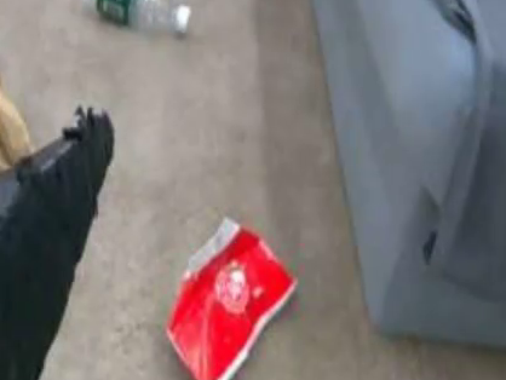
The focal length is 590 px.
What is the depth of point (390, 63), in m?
0.621
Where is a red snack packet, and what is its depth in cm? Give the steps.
Pixel: (239, 286)
Edges: (183, 283), (258, 336)
Size in the image = √((258 − 183)² + (336 − 283)²) = 92 px
True size ≈ 9.4 cm
Depth = focal length × true size / size in the image = 590 × 9.4 / 92 = 60.3 cm
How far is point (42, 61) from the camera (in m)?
0.859
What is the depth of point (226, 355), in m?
0.590
